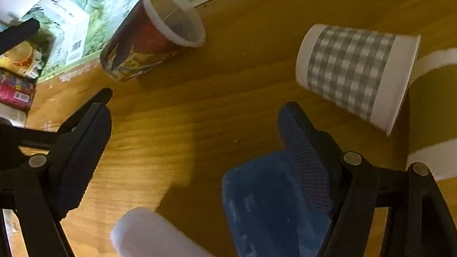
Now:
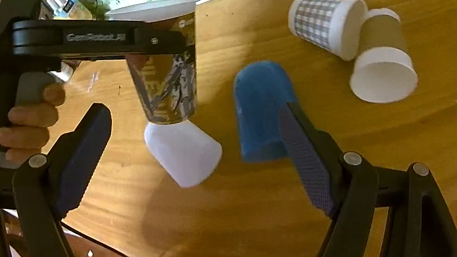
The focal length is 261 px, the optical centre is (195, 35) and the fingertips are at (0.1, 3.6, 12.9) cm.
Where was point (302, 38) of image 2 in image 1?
[318, 95]
